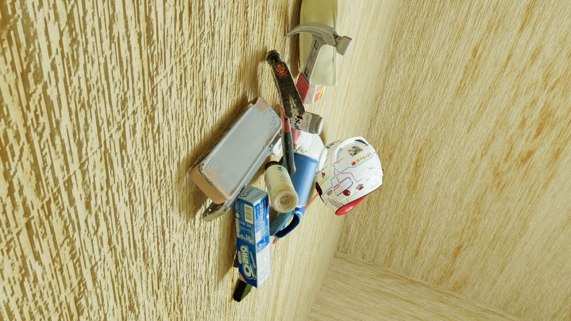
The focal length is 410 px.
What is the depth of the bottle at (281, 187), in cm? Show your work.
Edge pixels: (275, 161), (286, 212)
Actual span ≈ 11.5 cm
Span in pixels = √((286 - 275)² + (212 - 161)²) = 52 px
Depth = focal length · actual span / span in pixels = 410 · 11.5 / 52 = 90.7 cm
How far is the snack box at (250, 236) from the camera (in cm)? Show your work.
Edge pixels: (251, 186), (254, 287)
Actual span ≈ 21.6 cm
Span in pixels = √((254 - 251)² + (287 - 186)²) = 101 px
Depth = focal length · actual span / span in pixels = 410 · 21.6 / 101 = 87.7 cm
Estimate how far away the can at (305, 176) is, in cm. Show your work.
Edge pixels: (307, 156), (297, 206)
Actual span ≈ 14.4 cm
Span in pixels = √((307 - 297)² + (206 - 156)²) = 51 px
Depth = focal length · actual span / span in pixels = 410 · 14.4 / 51 = 115.8 cm
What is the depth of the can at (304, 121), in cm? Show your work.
Edge pixels: (289, 119), (322, 129)
Actual span ≈ 7.5 cm
Span in pixels = √((322 - 289)² + (129 - 119)²) = 34 px
Depth = focal length · actual span / span in pixels = 410 · 7.5 / 34 = 90.4 cm
